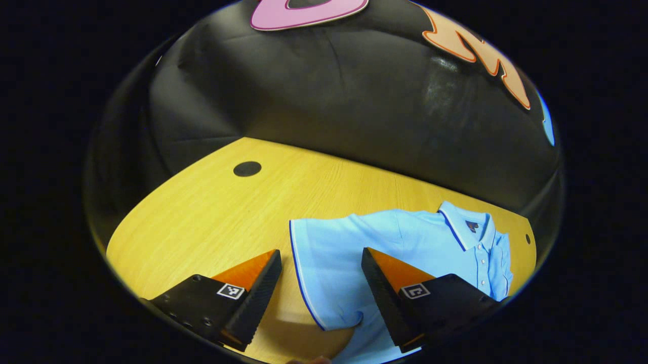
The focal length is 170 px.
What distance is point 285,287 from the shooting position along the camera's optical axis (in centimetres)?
11.7

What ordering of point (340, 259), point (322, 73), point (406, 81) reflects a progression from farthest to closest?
point (322, 73) > point (406, 81) > point (340, 259)

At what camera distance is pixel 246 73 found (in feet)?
0.810

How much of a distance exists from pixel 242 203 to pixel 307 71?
281 mm

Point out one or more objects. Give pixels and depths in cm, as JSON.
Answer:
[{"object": "spread sleeve", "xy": [324, 253], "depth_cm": 15.1}, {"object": "table", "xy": [202, 217], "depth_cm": 16.6}]

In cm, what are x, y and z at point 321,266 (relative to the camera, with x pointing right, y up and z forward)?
(-0.2, -9.0, 13.7)

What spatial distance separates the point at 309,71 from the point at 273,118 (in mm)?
144

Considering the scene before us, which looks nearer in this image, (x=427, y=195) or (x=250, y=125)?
(x=427, y=195)

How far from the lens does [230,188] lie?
0.724 feet

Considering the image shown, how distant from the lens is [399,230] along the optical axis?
18.7 centimetres

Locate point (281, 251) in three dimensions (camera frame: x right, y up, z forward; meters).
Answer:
(-0.044, -0.080, 0.151)

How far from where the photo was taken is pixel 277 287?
0.116 meters

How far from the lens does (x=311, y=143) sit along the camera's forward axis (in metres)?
0.340

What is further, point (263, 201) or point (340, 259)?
point (263, 201)

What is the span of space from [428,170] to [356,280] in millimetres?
288

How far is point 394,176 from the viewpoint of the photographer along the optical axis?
301 mm

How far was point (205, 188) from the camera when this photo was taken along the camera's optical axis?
21.1cm

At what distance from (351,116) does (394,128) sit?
0.275 ft
